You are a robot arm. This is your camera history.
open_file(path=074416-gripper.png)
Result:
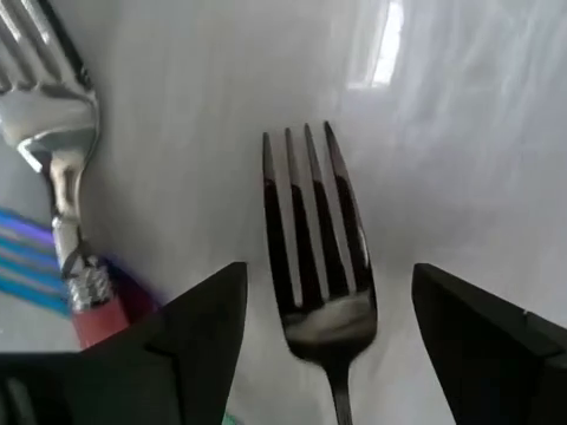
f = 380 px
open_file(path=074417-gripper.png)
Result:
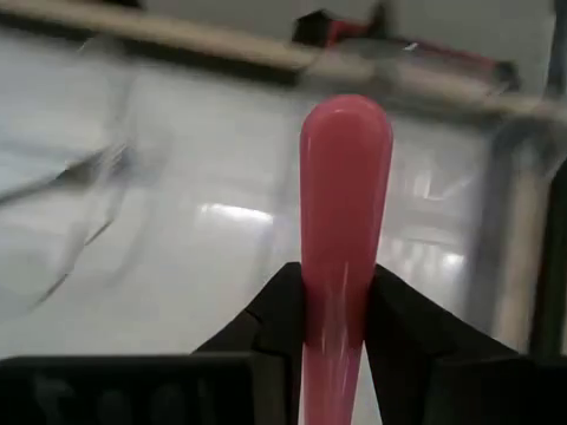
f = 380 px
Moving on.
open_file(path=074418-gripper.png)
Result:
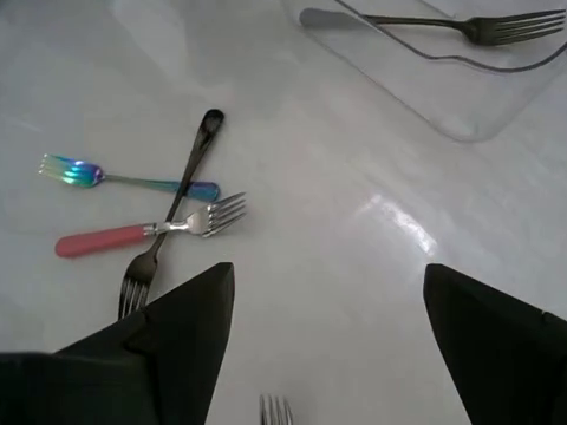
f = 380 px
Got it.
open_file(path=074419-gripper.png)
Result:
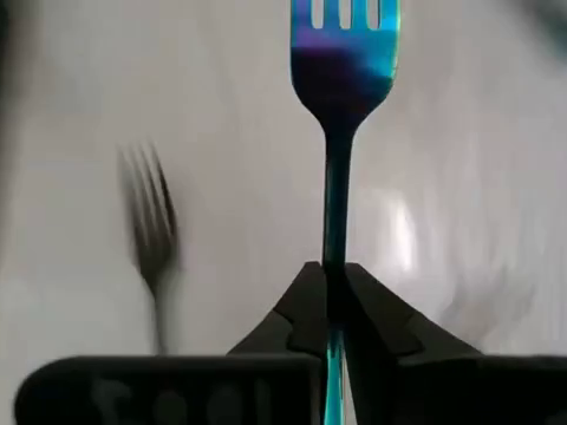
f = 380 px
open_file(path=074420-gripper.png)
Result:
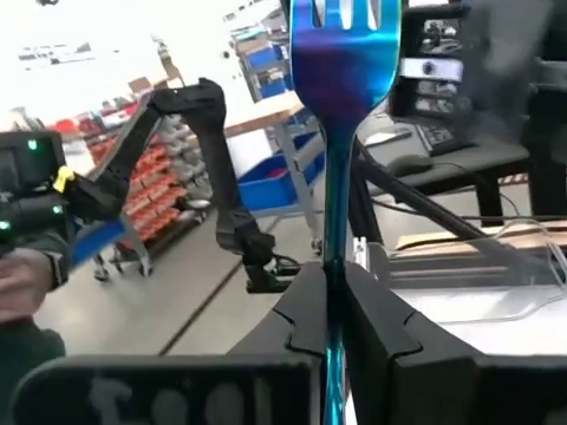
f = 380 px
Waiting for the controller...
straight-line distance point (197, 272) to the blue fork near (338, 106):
340.4 centimeters
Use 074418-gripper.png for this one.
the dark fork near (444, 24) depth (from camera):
31.8 centimeters
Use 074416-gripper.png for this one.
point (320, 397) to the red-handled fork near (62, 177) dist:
10.5 centimeters
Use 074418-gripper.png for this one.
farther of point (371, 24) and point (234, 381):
point (371, 24)
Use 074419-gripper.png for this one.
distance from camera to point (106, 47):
24.7 centimeters
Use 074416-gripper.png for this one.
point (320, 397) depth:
13.0 centimeters
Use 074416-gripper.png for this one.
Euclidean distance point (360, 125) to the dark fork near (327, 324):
5.3 centimeters
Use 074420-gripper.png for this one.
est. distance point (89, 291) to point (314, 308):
416.7 centimeters
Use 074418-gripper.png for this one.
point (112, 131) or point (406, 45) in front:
point (406, 45)
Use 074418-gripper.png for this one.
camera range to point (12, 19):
49.0 centimeters
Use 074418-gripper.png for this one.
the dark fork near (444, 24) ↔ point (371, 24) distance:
6.2 centimeters
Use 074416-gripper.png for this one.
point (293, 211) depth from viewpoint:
10.3 centimeters
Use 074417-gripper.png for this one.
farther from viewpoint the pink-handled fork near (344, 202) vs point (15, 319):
point (15, 319)
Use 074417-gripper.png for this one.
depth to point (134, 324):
32.1 centimeters
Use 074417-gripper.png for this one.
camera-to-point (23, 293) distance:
33.0 centimeters
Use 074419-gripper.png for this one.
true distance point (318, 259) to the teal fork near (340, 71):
15.2 centimeters
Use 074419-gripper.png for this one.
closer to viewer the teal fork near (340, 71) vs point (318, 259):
the teal fork near (340, 71)
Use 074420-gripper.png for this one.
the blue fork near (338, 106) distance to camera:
8.8 centimeters
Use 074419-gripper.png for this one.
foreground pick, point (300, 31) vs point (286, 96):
point (300, 31)
